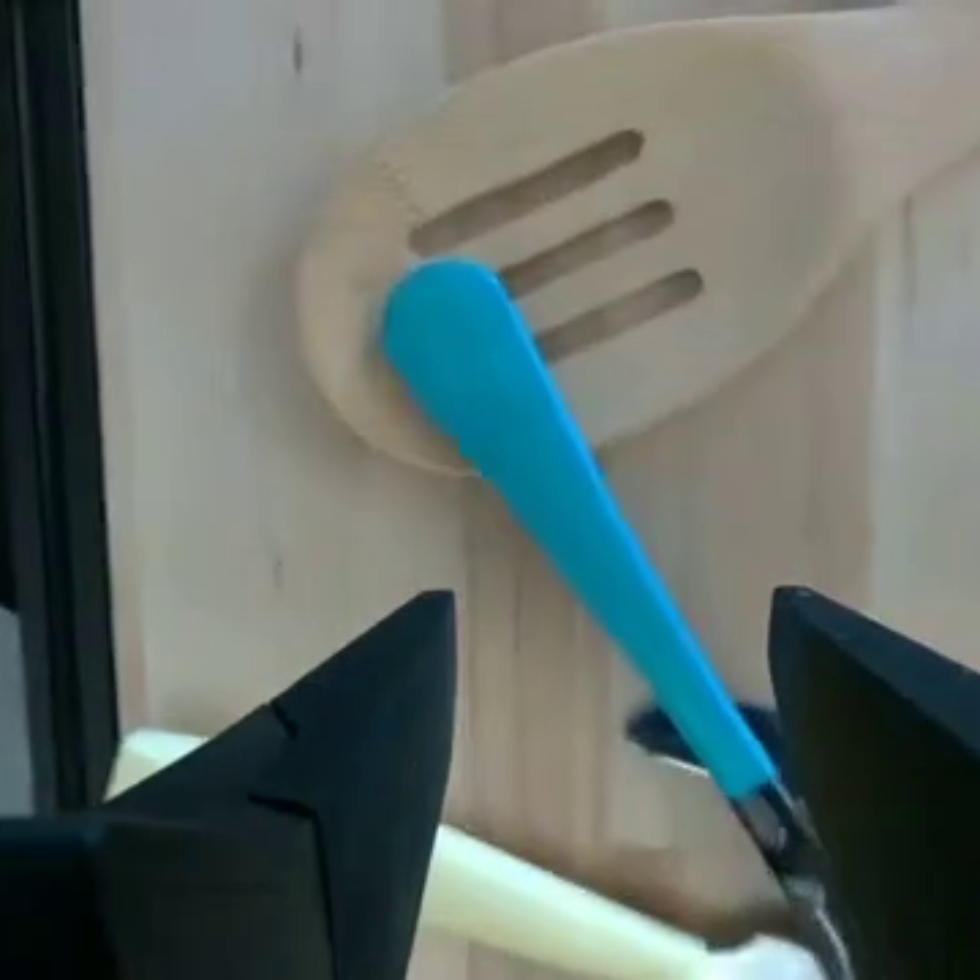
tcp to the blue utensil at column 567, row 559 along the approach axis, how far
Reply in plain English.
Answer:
0.036m along the approach axis.
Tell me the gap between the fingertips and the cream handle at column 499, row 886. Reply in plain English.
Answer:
The gap is 0.072m.
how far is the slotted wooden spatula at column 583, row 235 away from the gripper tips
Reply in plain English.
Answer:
It measures 0.071m.
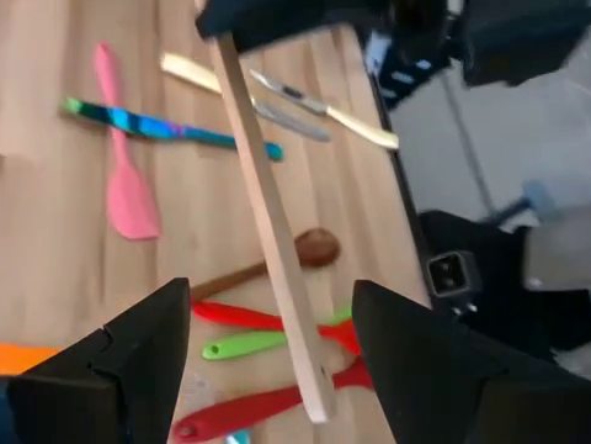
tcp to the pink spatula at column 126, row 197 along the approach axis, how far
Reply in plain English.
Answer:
0.232m along the approach axis.
